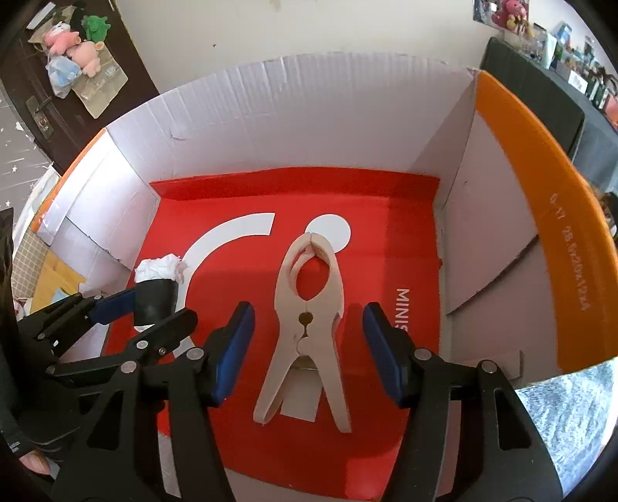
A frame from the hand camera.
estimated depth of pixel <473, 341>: 8.9 cm
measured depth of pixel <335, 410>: 9.2 cm
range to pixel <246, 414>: 11.2 cm
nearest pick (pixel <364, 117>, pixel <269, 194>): pixel <364, 117>
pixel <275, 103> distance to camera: 12.2 cm
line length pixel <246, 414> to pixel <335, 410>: 5.7 cm
